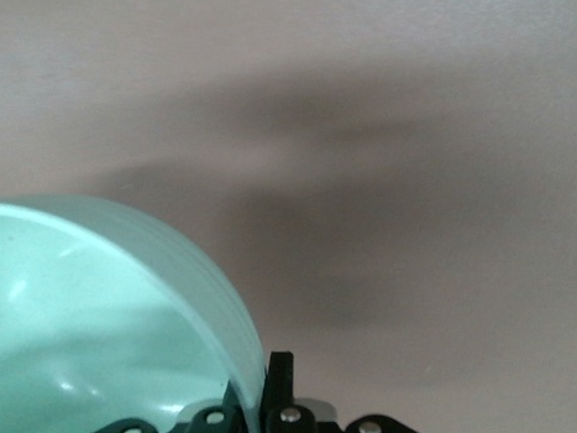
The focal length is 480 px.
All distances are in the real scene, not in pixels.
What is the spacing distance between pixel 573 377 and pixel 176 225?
20.6 centimetres

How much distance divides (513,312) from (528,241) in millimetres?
36

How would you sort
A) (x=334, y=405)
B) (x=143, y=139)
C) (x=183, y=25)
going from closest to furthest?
(x=183, y=25), (x=143, y=139), (x=334, y=405)

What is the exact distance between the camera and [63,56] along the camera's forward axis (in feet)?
0.74

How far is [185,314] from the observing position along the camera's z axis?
0.386 feet

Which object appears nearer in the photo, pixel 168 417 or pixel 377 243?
pixel 168 417

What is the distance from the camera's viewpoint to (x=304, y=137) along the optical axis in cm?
21.5

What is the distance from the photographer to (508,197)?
8.00 inches

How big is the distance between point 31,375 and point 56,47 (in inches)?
5.77

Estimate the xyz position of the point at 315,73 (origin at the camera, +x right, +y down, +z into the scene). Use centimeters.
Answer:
(1.2, -6.1, 20.4)

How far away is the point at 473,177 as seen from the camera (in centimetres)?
20.4

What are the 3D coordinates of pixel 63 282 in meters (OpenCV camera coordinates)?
(-0.082, 0.024, 0.176)

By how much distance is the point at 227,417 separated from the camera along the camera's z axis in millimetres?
118

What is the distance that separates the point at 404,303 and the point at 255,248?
0.08 metres

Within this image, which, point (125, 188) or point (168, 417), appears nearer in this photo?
point (168, 417)

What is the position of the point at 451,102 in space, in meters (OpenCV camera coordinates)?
(0.068, -0.047, 0.195)

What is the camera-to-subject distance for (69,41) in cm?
22.1

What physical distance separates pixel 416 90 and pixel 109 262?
139mm

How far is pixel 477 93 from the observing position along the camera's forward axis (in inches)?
7.55

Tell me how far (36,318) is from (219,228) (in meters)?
0.09

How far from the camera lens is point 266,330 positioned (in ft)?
0.83

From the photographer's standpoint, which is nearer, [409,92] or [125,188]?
[409,92]

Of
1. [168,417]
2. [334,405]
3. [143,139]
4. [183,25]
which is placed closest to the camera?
[168,417]
